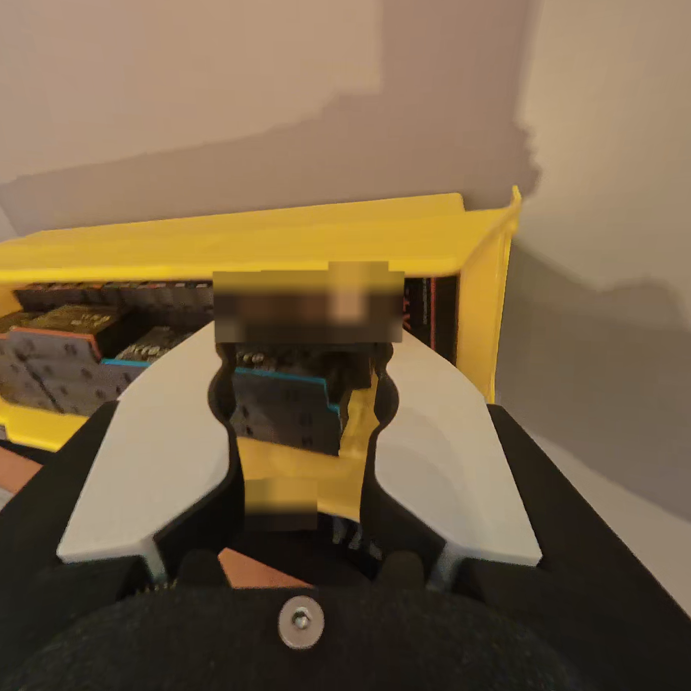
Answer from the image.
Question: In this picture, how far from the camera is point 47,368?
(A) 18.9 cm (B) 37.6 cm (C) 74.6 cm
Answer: A

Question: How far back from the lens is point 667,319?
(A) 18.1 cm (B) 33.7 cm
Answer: A

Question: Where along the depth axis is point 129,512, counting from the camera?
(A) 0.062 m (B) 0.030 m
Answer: A

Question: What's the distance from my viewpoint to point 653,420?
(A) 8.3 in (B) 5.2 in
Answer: A

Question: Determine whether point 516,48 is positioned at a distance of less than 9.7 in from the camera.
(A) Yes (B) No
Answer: A

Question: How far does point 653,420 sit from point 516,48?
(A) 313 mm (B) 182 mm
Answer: B

